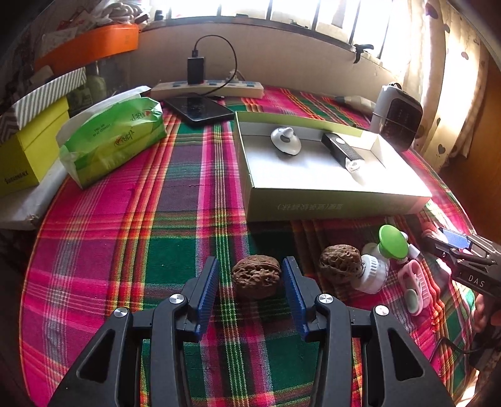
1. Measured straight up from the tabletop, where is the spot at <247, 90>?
15mm
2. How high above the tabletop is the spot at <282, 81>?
19mm
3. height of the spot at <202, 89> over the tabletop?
17mm
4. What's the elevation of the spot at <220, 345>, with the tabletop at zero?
0mm
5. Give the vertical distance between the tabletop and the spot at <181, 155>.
0mm
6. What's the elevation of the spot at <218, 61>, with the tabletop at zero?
65mm
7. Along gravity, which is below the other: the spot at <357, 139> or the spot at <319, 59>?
the spot at <357, 139>
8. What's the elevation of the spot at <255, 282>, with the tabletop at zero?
21mm
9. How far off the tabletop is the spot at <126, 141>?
25mm
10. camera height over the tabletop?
122mm
